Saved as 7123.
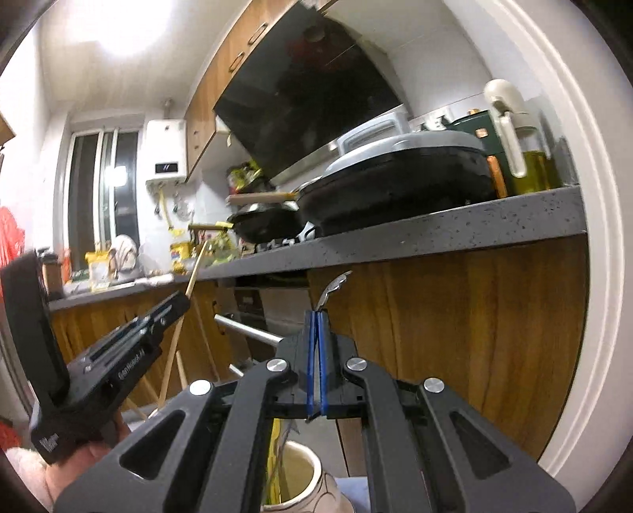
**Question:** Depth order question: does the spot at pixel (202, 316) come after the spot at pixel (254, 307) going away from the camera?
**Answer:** yes

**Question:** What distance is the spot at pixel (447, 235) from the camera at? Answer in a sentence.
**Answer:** Seen from the camera, the spot at pixel (447, 235) lies at a depth of 220 mm.

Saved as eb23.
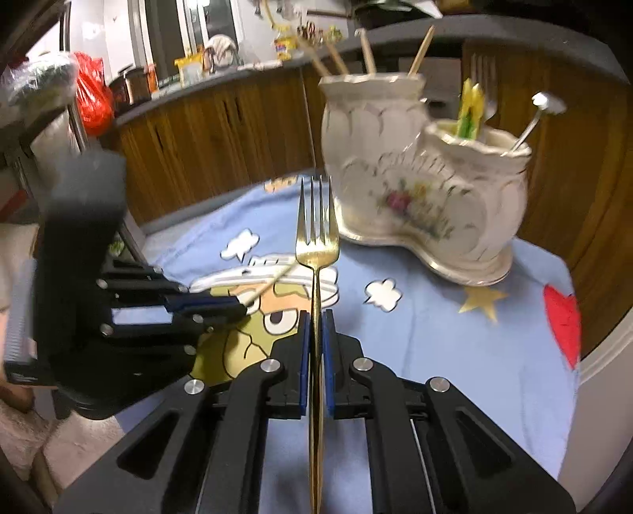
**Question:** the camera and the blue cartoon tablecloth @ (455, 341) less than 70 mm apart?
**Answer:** no

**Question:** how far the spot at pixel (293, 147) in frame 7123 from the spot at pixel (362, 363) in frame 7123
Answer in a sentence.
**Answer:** The spot at pixel (293, 147) in frame 7123 and the spot at pixel (362, 363) in frame 7123 sit about 1181 mm from each other.

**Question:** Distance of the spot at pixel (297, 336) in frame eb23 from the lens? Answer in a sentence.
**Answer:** The estimated depth of the spot at pixel (297, 336) in frame eb23 from the camera is 98 mm.

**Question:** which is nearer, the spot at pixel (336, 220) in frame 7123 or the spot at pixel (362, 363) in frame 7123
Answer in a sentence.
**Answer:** Of the spot at pixel (362, 363) in frame 7123 and the spot at pixel (336, 220) in frame 7123, the one nearer the lens is the spot at pixel (362, 363) in frame 7123.

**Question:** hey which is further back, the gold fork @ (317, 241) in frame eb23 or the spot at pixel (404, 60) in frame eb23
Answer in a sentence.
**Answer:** Measured from the camera, the farther of the gold fork @ (317, 241) in frame eb23 and the spot at pixel (404, 60) in frame eb23 is the spot at pixel (404, 60) in frame eb23.

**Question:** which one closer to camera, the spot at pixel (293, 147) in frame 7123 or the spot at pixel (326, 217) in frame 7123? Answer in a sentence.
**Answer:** Between the spot at pixel (293, 147) in frame 7123 and the spot at pixel (326, 217) in frame 7123, the one closer to the camera is the spot at pixel (326, 217) in frame 7123.

